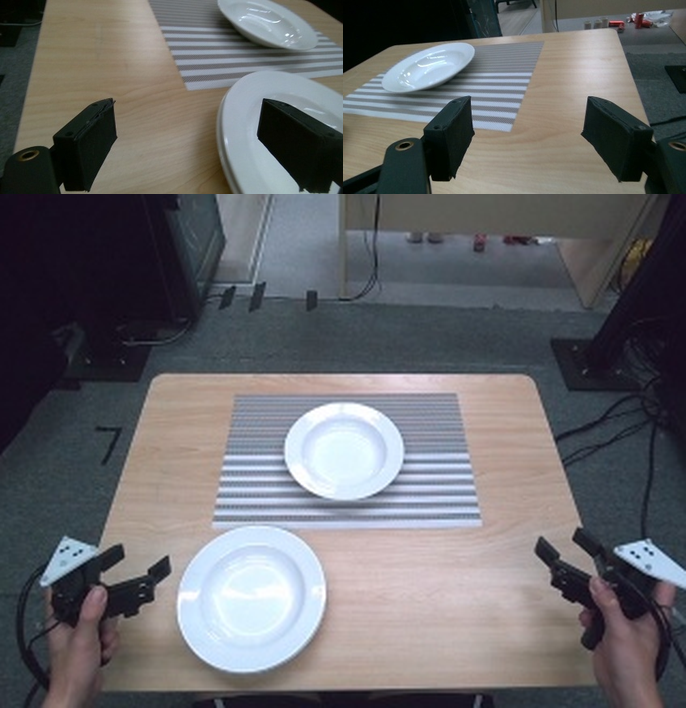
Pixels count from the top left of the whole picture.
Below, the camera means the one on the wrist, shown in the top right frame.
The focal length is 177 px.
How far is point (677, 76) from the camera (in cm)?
122.0
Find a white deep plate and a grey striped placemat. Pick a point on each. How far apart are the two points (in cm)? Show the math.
White deep plate: at (429, 65), depth: about 45.3 cm
Grey striped placemat: at (485, 85), depth: about 35.2 cm
Difference in the image plane: about 16.9 cm
Depth difference = 45.3 - 35.2 = 10.1 cm
Straight-line distance = sqrt(difference in the image plane^2 + depth difference^2) = sqrt(16.9^2 + 10.1^2) = 19.7 cm
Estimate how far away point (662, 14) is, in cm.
189.9
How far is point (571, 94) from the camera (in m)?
0.283
